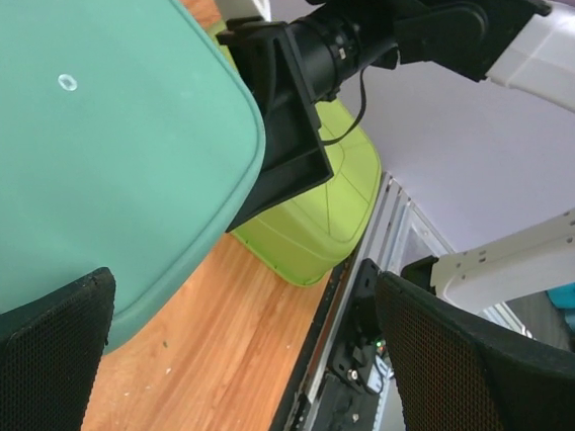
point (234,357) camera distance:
18.7 inches
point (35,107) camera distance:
5.6 inches
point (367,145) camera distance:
26.1 inches
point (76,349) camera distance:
4.3 inches
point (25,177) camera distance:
5.1 inches
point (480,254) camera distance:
19.5 inches
